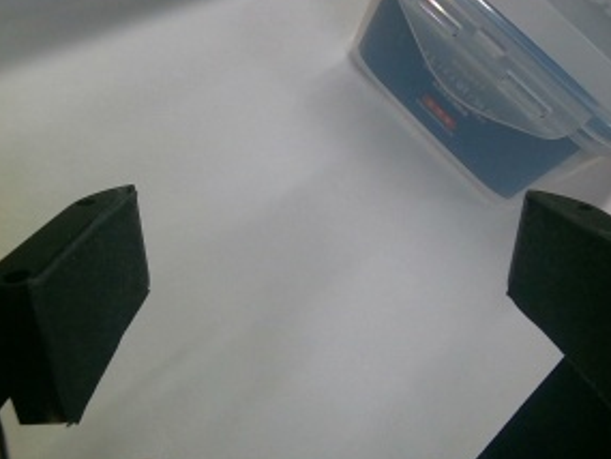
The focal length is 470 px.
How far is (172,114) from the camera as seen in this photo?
19.1cm

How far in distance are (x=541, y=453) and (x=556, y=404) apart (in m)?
0.020

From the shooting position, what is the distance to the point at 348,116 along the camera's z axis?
0.700ft

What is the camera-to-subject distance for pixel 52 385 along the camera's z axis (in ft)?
0.231

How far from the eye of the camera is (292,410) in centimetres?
15.6

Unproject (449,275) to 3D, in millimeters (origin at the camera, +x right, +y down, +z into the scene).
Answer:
(59, 19, 194)

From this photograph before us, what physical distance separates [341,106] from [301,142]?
30 millimetres

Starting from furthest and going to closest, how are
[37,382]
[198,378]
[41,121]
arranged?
[41,121]
[198,378]
[37,382]

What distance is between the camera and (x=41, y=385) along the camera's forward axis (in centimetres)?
7.0

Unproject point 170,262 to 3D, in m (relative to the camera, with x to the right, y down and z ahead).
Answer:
(-0.048, 0.012, 0.166)

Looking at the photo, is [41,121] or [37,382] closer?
[37,382]

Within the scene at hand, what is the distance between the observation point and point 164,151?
0.600ft

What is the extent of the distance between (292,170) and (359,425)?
0.101 m

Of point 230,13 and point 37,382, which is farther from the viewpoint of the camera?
point 230,13

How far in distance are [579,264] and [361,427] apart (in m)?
0.102

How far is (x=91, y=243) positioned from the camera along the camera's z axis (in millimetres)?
81

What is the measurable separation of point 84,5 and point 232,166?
0.330ft

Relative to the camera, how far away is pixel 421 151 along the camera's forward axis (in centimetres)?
21.6

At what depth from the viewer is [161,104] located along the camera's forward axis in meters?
0.191

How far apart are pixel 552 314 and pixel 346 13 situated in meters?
0.199

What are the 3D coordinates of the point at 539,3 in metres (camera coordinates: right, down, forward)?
(0.082, -0.080, 0.163)

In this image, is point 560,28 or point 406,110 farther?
point 406,110

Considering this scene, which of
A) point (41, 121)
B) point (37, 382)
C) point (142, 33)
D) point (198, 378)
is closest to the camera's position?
point (37, 382)
